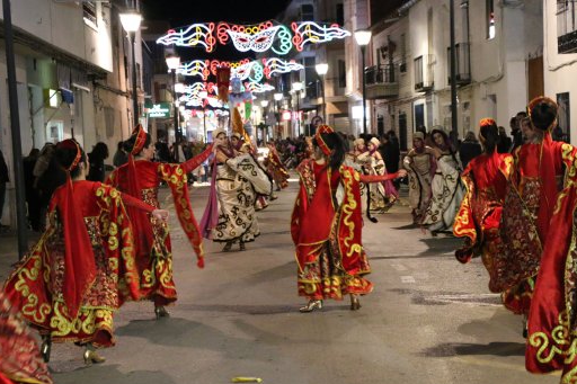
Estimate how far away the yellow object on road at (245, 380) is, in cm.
688.3
